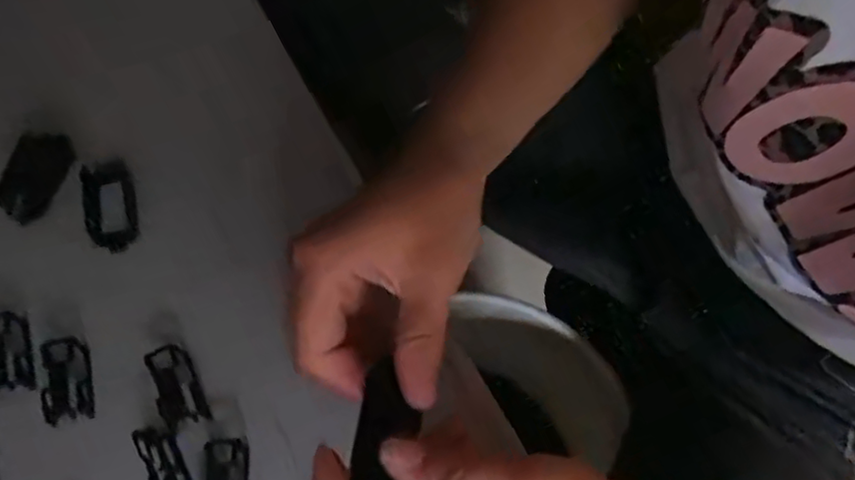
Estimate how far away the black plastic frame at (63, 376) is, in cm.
29.5
